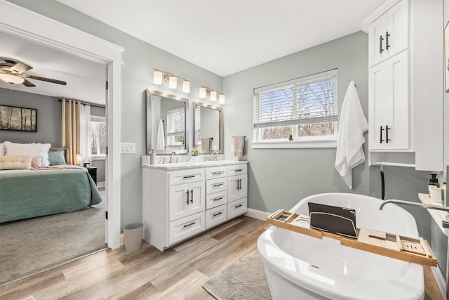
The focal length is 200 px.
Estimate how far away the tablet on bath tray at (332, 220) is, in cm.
122.9
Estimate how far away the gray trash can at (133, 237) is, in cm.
217.2
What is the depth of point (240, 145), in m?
3.373
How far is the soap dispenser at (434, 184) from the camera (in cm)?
158.2
